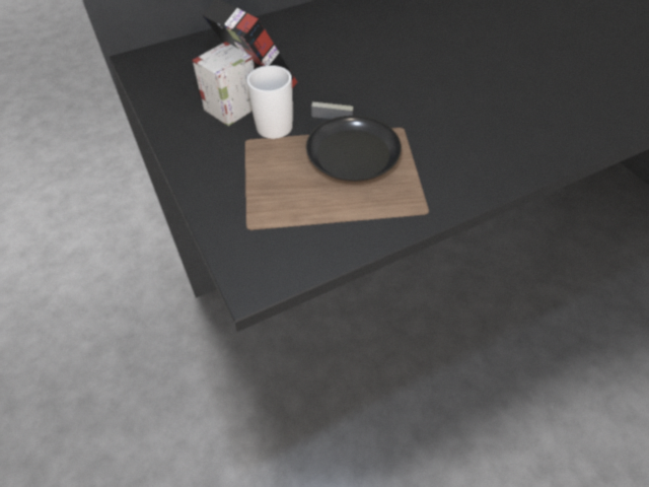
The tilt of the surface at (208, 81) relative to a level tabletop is 90°.
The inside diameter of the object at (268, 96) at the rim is 0.068 m.
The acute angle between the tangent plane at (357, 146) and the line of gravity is 90°.
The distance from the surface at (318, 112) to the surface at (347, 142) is 0.090 m.
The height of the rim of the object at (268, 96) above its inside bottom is 0.093 m.
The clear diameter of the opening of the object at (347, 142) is 0.159 m.
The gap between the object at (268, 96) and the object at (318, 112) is 0.039 m.
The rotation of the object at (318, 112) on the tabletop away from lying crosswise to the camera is 11°.
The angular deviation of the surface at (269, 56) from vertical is 0°.
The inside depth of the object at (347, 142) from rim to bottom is 0.018 m.
